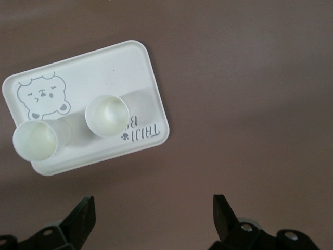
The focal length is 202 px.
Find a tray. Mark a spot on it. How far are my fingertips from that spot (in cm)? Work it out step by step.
Where the fingertips would meet: at (154, 198), depth ≈ 16.4 cm
Tray: at (125, 68), depth ≈ 41.5 cm
Ahead = object depth - fingertip depth = 41.5 - 16.4 = 25.1 cm
Right of the fingertips ≈ -7.7 cm
Down from the fingertips ≈ -17.8 cm
Distance = √(ahead² + right² + down²) = √(25.1² + (-7.7)² + (-17.8)²) = 31.7 cm
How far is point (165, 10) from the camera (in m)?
0.402
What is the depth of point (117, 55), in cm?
41.1
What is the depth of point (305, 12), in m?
0.408
